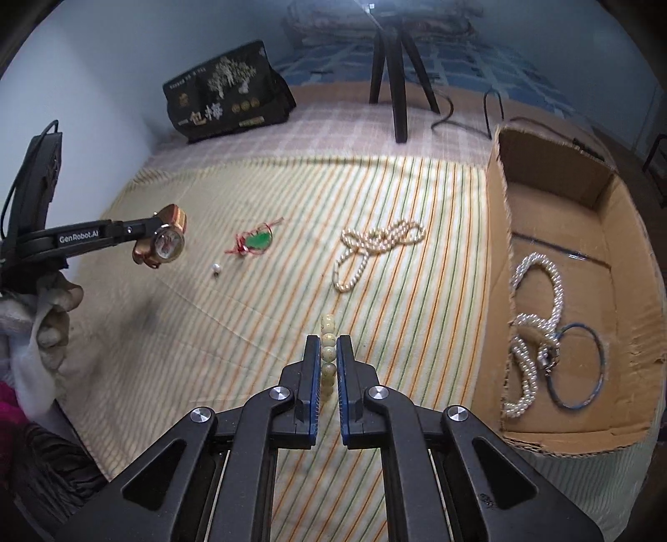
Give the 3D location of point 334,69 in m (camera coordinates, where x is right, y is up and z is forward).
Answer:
(0.015, 0.514, 0.483)

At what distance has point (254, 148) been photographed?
331 mm

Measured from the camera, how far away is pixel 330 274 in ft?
0.682

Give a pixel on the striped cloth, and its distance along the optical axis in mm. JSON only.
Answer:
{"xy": [271, 325], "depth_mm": 199}

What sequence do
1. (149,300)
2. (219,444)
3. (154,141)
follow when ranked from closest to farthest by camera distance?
1. (219,444)
2. (149,300)
3. (154,141)

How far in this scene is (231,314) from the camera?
21.1 centimetres

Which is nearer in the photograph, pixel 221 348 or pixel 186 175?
pixel 221 348

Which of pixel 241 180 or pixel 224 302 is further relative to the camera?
pixel 241 180

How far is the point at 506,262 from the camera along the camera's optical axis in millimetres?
124

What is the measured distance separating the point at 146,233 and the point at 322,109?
12.88 inches

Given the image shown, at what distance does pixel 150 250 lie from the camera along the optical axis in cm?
17.2

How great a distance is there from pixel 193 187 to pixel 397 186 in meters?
0.281

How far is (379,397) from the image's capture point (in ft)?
0.249

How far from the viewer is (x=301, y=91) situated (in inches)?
16.32

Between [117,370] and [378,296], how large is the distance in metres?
0.301

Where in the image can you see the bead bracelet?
(328, 346)

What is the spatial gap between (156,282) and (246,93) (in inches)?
12.30

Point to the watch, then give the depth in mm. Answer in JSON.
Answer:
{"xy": [163, 246], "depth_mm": 174}

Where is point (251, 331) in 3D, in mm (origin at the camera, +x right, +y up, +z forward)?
(-62, -44, 200)

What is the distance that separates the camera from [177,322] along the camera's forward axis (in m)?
0.220

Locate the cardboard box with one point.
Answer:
(591, 267)
